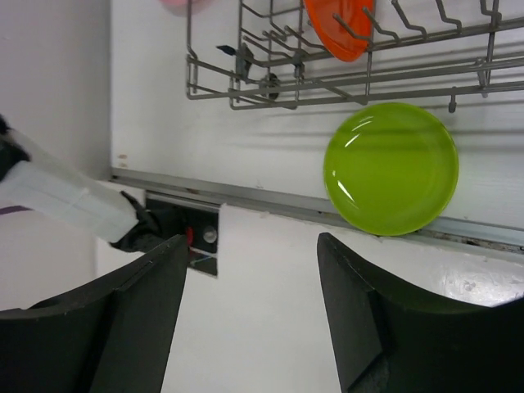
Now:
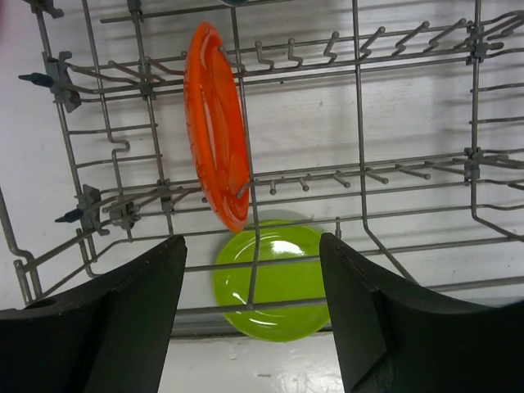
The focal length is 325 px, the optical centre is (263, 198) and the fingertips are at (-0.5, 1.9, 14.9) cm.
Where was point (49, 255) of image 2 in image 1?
[208, 66]
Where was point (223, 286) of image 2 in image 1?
[330, 176]
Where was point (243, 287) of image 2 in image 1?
[347, 180]
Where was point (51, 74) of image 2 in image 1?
out of view
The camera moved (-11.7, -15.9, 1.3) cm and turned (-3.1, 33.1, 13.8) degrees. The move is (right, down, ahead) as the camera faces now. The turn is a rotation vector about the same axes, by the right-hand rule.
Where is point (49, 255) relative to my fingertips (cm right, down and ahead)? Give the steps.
In image 1: (208, 66)
Lens distortion: small
With the camera's turn undone = (208, 66) rotated by (3.1, -33.1, -13.8) degrees = (-95, 41)
Disparity in y = 41 − 255 = -214 px
Pixels from centre = 41 − 198 = -157 px
Depth = (focal length × move down − pixels from centre × move ahead) ÷ disparity = (325 × (-15.9) − (-157) × 1.3) ÷ (-214) = (-5167.5 − (-204.1)) ÷ (-214) = -4963.4 ÷ (-214) = 23.2 cm
Right of the camera ≈ -15.5 cm
Down from the camera ≈ 4.1 cm
Offset = (right, down, depth) − fingertips = (-15.5, 4.1, 23.2) − (-0.5, 1.9, 14.9) = (-15.0, 2.2, 8.3) cm
Between the fingers? no
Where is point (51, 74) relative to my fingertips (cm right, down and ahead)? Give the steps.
In image 1: out of view, so can't triangulate
Estimated depth ≈ 25.5 cm
Right of the camera ≈ -16.9 cm
Down from the camera ≈ -9.9 cm
Offset = (right, down, depth) − fingertips = (-16.9, -9.9, 25.5) − (-0.5, 1.9, 14.9) = (-16.4, -11.8, 10.6) cm
Between the fingers? no
